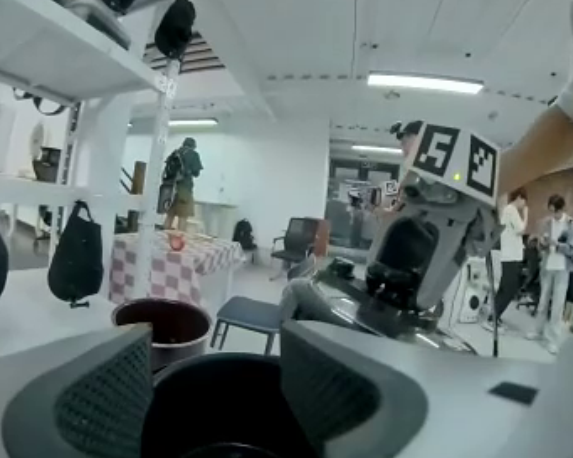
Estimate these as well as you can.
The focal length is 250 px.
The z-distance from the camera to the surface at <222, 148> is 4.45 metres.
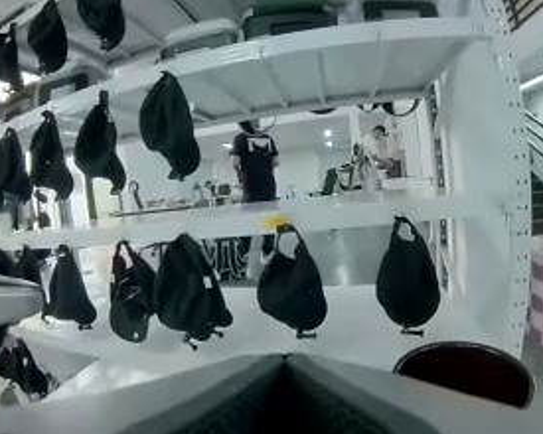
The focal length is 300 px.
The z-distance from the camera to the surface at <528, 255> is 0.57 metres.
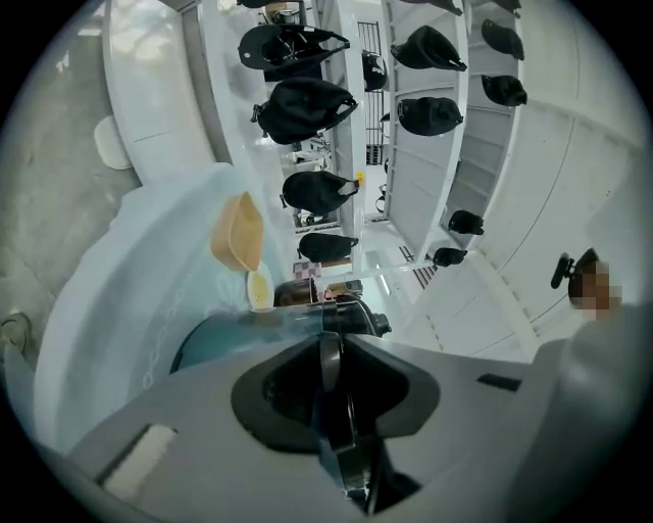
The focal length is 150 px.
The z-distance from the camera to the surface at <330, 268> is 4.77 metres.
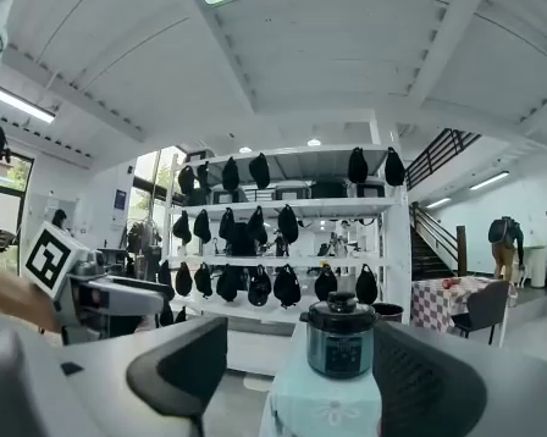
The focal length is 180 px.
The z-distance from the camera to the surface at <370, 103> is 1.83 metres.
